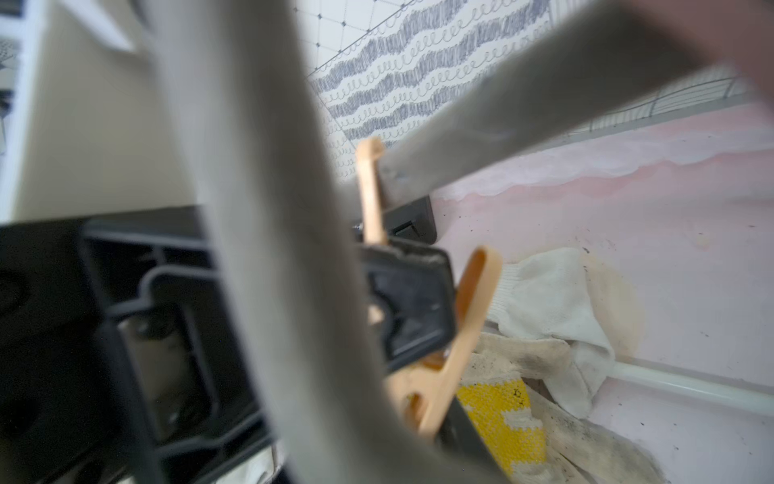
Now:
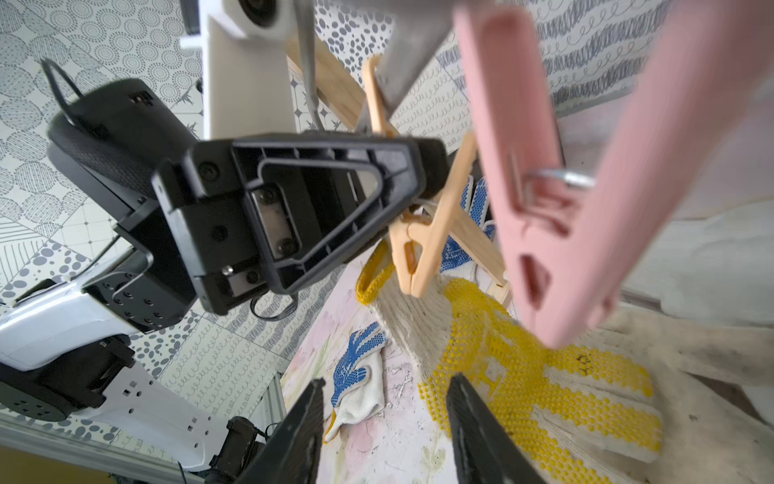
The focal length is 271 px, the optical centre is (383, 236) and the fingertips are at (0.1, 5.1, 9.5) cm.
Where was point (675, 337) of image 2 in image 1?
[508, 352]
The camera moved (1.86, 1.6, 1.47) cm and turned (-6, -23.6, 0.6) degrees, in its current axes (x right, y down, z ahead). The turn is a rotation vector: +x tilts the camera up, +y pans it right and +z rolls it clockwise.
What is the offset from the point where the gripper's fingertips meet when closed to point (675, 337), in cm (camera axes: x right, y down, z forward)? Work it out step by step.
Same point in image 1: (508, 352)
Lens distortion: small, but non-square pixels can throw off triangulation
Depth ≈ 18.7 cm
Right of the camera ≈ 20.3 cm
Down from the camera ≈ 6.5 cm
Offset = (right, down, depth) − fingertips = (20.3, 6.5, 18.7) − (0.1, 5.1, 9.5) = (20.2, 1.4, 9.2) cm
Between the fingers? no
